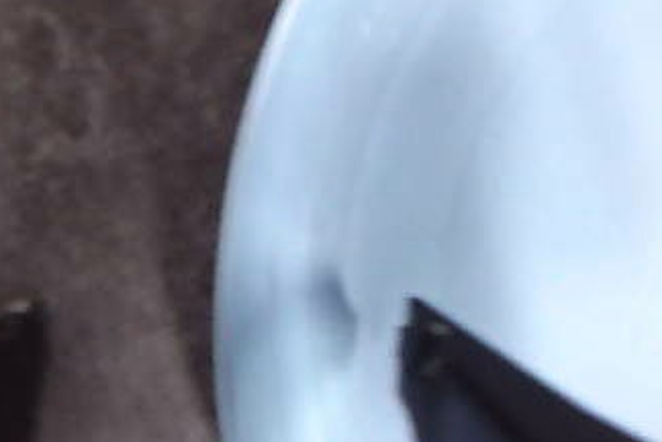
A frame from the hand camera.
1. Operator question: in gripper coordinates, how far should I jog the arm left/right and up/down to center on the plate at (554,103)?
right by 5.3 cm, up by 2.6 cm
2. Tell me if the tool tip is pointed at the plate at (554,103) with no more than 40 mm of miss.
no
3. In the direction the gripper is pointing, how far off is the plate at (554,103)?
2.6 cm
